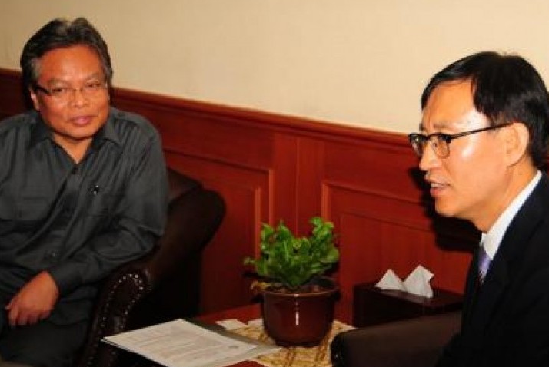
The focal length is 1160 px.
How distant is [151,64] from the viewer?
5048 mm

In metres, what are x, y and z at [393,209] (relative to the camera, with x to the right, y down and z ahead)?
(0.42, 0.09, 4.09)

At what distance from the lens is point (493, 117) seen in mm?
2874

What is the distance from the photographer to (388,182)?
4072 millimetres

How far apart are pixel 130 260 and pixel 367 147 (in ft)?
3.08

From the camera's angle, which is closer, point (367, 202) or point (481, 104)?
point (481, 104)

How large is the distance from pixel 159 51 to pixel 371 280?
1465mm

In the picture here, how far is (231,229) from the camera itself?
15.7 ft

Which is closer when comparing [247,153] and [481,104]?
[481,104]

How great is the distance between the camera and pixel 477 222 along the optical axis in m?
2.96

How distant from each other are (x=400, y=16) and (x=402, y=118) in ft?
1.14

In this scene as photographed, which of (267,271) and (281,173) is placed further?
(281,173)

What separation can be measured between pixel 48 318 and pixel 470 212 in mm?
1825

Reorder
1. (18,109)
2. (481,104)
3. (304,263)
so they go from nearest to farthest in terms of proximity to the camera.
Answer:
1. (481,104)
2. (304,263)
3. (18,109)

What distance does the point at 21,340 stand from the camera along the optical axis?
399cm

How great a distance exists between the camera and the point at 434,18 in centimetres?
382

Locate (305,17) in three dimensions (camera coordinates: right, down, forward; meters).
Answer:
(0.11, -0.61, 4.27)

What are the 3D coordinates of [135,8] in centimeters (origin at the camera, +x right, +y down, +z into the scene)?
(-61, -77, 510)

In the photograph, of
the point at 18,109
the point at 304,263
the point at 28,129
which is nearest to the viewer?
the point at 304,263

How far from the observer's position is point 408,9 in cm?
390

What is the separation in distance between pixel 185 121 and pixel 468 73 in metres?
2.14

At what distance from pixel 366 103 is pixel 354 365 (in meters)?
1.21

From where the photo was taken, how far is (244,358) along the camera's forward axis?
3.63 m
